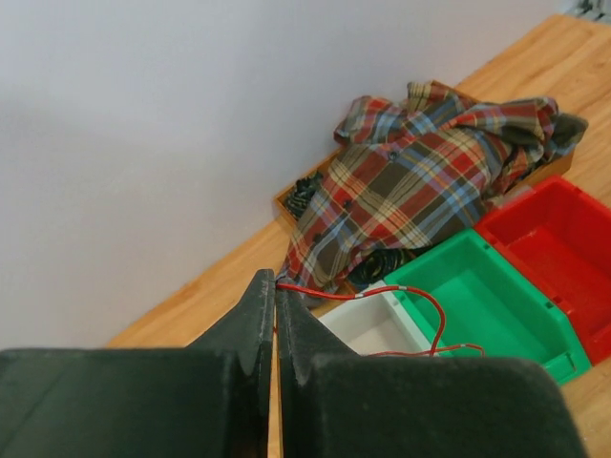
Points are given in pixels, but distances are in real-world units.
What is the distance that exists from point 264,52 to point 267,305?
497mm

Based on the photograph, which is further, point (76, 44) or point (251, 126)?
point (251, 126)

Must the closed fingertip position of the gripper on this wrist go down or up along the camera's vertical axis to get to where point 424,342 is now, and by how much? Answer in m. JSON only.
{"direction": "down", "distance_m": 0.099}

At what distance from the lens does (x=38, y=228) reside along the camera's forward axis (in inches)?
20.14

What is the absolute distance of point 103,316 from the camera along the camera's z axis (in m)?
0.651

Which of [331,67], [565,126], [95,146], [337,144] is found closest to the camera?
[95,146]

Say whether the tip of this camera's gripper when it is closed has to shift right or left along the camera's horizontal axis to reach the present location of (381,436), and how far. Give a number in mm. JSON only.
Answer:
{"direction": "right", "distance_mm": 16}

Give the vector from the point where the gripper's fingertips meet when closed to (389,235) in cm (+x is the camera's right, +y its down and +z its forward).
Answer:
(10.3, -1.3, 31.9)

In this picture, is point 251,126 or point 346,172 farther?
point 251,126

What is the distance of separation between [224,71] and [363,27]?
0.214 metres

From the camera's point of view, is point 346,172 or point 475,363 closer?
point 475,363

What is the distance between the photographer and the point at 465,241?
500 mm

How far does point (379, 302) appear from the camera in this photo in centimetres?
50.7

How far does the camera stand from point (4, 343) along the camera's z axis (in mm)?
582

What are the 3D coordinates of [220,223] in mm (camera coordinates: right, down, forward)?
(-140, -8, 665)

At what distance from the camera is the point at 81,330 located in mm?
643

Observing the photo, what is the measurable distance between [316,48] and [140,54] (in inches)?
9.36

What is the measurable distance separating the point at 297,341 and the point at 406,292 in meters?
0.456

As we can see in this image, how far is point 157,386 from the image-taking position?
0.104 ft

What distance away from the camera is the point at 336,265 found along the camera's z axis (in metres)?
0.506

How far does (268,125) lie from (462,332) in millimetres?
381

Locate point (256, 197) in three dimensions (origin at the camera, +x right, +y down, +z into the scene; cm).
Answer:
(-8.2, -5.1, 67.4)

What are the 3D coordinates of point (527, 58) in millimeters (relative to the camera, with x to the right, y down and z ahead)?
(384, -296, 740)

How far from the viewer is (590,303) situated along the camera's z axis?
0.482 meters

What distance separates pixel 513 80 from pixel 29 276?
821 mm

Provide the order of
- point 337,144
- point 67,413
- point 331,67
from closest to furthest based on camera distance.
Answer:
point 67,413
point 331,67
point 337,144

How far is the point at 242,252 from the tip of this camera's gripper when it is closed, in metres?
0.564
